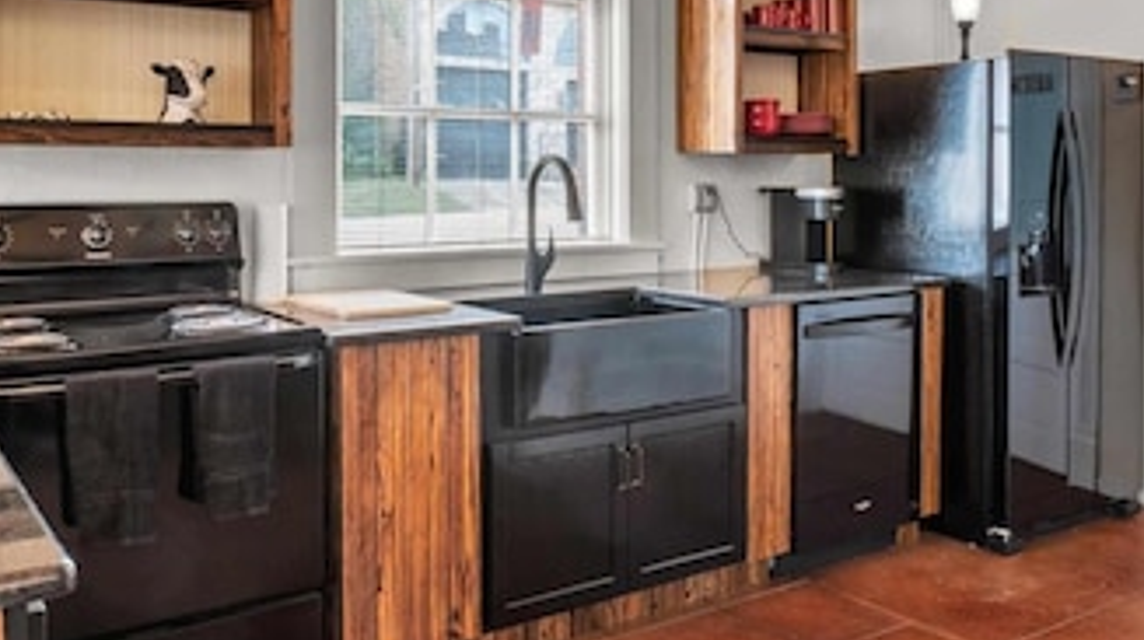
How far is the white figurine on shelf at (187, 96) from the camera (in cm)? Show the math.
Endpoints: (150, 72), (217, 72)
Actual size ≈ 18.0 cm
Size in the image = 217 − 150 = 67 px
Focal length ≈ 1170 px
Distance from the camera = focal length × actual size ÷ size in the image = 1170 × 18.0 ÷ 67 = 314.3 cm
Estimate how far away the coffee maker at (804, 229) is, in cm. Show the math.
Endpoints: (809, 187), (810, 282)
Actual size ≈ 35.0 cm
Size in the image = √((810 − 809)² + (282 − 187)²) = 95 px
Distance from the camera = focal length × actual size ÷ size in the image = 1170 × 35.0 ÷ 95 = 431.1 cm
